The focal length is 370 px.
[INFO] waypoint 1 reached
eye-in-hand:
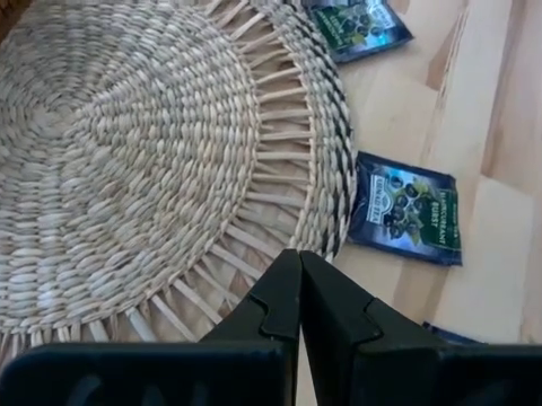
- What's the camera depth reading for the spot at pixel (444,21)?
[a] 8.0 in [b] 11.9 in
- b
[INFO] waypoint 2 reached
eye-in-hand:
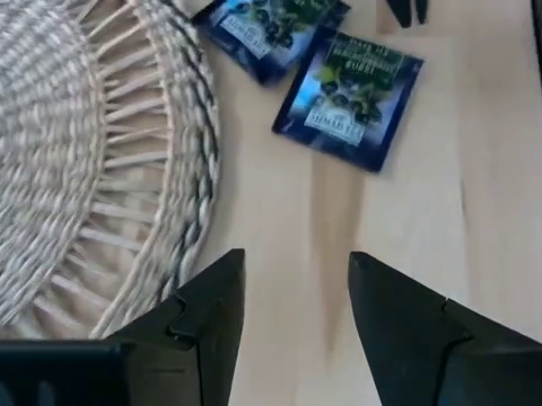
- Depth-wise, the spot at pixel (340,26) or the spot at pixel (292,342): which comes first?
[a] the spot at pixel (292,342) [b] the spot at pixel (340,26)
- a
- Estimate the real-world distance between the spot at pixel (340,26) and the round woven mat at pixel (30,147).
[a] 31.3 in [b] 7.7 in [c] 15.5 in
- b
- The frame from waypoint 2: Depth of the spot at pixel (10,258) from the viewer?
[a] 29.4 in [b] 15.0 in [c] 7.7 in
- c
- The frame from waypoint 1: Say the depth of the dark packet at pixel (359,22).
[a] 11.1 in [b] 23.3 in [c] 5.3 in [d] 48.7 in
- a
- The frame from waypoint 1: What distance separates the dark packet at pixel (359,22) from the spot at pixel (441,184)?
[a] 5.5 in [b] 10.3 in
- a
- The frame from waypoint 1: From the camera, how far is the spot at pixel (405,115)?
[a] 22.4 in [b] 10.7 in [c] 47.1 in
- b
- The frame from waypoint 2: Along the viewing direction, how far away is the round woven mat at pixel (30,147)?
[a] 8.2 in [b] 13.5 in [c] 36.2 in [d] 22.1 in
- a
